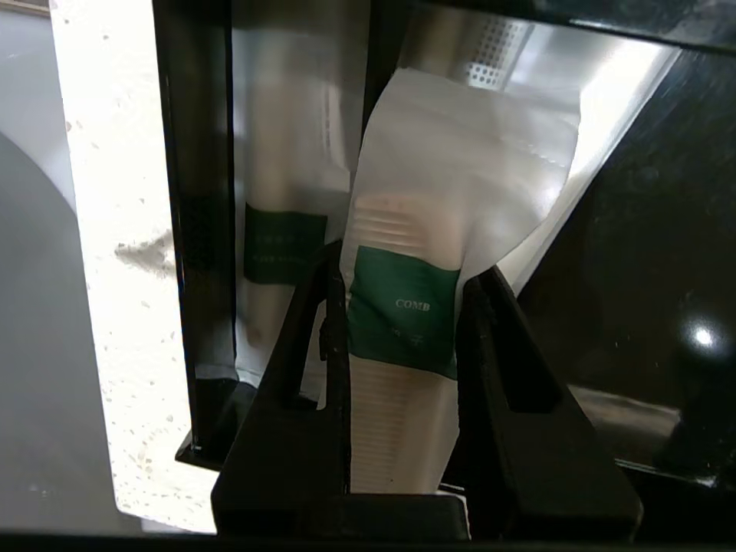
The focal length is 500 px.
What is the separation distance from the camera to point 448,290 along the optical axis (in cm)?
11.5

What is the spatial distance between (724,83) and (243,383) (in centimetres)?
18.5

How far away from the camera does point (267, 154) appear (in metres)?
0.145

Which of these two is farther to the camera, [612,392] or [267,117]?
[612,392]

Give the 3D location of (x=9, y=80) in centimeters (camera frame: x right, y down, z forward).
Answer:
(-30.6, -16.7, 41.5)

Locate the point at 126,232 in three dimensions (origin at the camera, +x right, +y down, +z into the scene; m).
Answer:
(-0.095, -0.017, 0.192)

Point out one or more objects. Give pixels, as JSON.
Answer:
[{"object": "long pale wrapped stick", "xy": [402, 323]}]

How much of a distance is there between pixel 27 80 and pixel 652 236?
0.481 meters

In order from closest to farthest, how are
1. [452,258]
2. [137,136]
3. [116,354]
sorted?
[452,258], [137,136], [116,354]

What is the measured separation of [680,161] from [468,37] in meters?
0.068

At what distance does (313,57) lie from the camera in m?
0.130

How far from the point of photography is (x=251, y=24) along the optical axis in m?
0.130

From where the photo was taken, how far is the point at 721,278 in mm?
151

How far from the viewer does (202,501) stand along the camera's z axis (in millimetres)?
261

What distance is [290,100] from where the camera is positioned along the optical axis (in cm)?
13.6

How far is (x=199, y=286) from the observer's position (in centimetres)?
16.1

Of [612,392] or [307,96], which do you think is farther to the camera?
[612,392]

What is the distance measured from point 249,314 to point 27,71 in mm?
380
